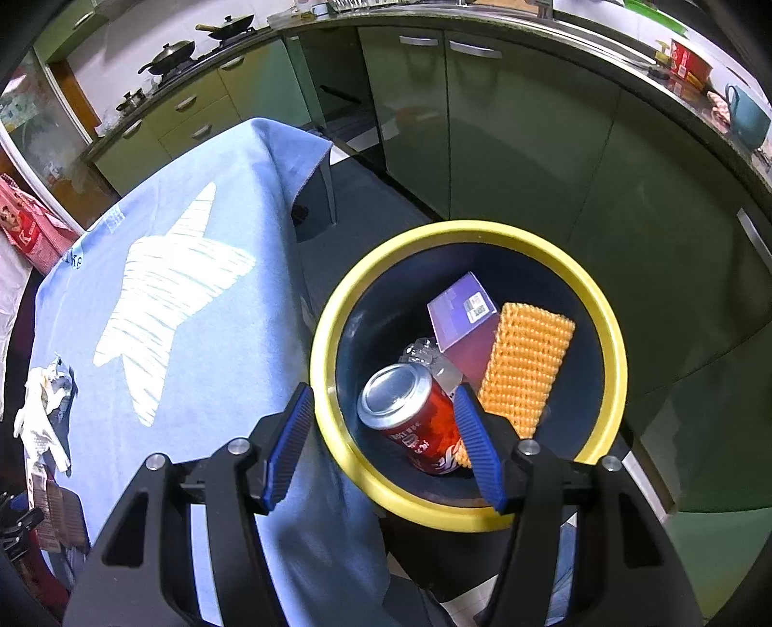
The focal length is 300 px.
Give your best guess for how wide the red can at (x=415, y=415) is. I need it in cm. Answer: 5 cm
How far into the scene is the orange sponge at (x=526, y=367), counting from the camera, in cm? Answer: 20 cm
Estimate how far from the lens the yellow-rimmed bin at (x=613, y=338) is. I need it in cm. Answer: 17 cm
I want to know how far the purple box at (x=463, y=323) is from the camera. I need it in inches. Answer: 9 in
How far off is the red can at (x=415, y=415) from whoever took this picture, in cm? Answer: 20 cm
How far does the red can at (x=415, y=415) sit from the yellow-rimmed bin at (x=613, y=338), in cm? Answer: 16 cm
